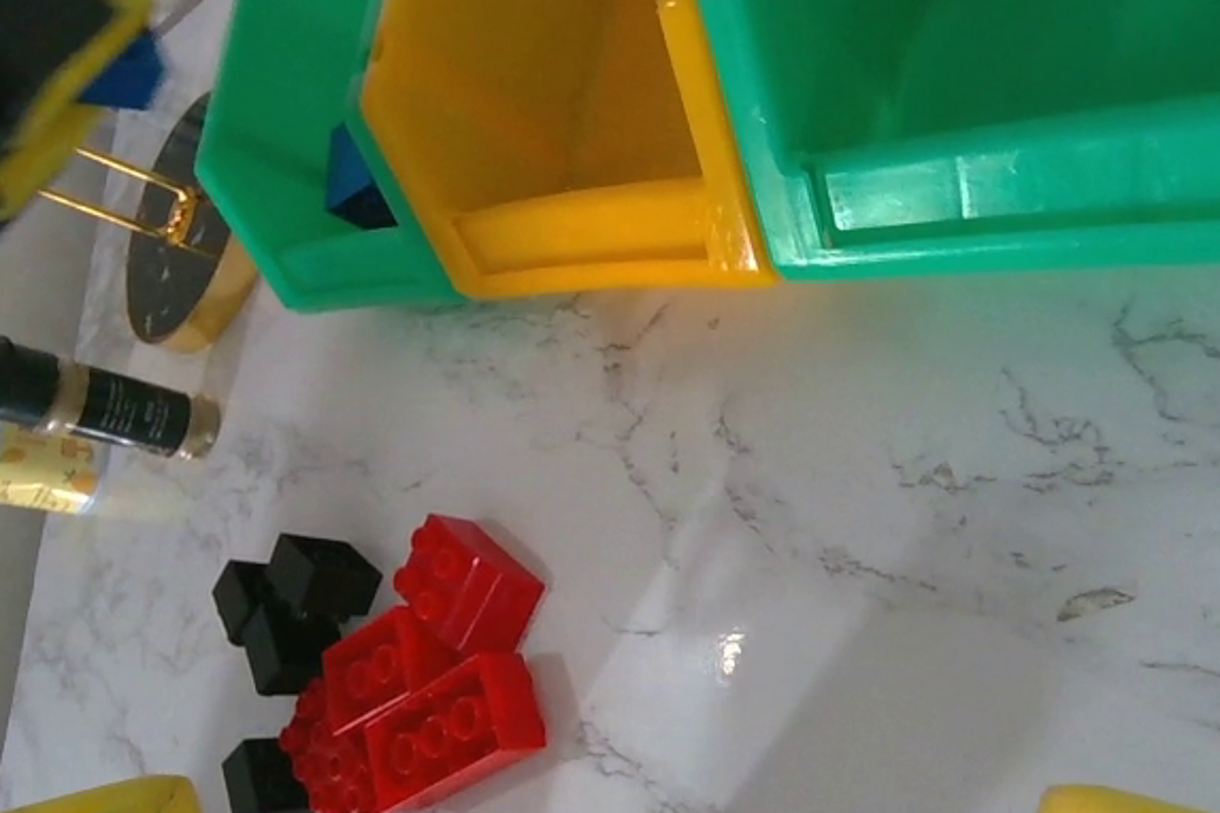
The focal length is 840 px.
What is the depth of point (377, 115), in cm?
24.4
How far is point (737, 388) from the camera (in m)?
0.241
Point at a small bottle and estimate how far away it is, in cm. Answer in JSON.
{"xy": [28, 388], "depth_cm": 38.6}
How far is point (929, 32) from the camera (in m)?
0.214
